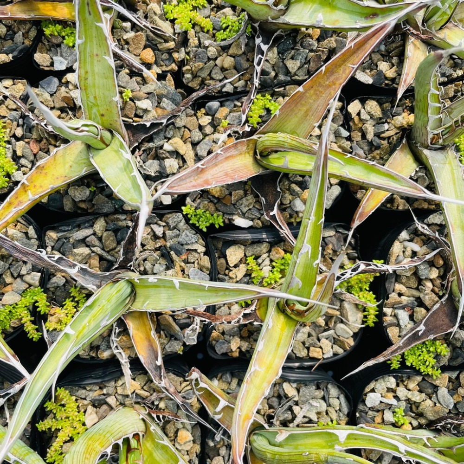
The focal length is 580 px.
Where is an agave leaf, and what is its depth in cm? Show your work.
Pixel: (194, 293)
Edges: (119, 276), (316, 301)
Size in pixels = √((316 − 119)² + (301 − 276)²) = 199 px
Actual size ≈ 9.2 cm
Distance from the camera = focal length × actual size ÷ size in pixels = 580 × 9.2 ÷ 199 = 26.8 cm
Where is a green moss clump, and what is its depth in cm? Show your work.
Pixel: (363, 293)
Edges: (347, 267), (372, 326)
Size in pixels = √((372 − 347)² + (326 − 267)²) = 64 px
Actual size ≈ 3.7 cm
Distance from the camera = focal length × actual size ÷ size in pixels = 580 × 3.7 ÷ 64 = 33.5 cm
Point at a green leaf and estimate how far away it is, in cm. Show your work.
Pixel: (123, 177)
Edges: (106, 147), (141, 239)
Size in pixels = √((141 − 106)² + (239 − 147)²) = 98 px
Actual size ≈ 4.5 cm
Distance from the camera = focal length × actual size ÷ size in pixels = 580 × 4.5 ÷ 98 = 26.6 cm
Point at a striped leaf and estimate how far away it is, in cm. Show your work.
Pixel: (378, 196)
Edges: (351, 228), (410, 150)
Size in pixels = √((410 − 351)² + (228 − 150)²) = 98 px
Actual size ≈ 5.4 cm
Distance from the camera = focal length × actual size ÷ size in pixels = 580 × 5.4 ÷ 98 = 32.0 cm
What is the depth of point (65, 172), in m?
0.284
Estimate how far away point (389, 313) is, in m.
0.337
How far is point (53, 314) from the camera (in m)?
0.317
